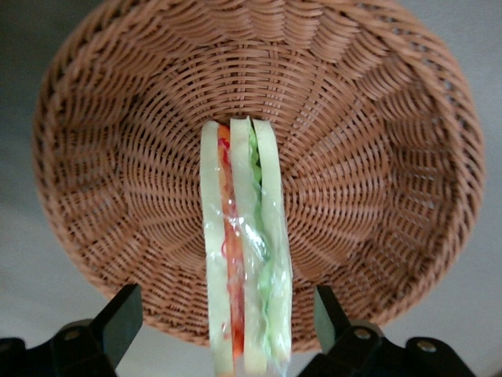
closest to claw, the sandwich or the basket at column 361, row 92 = The sandwich.
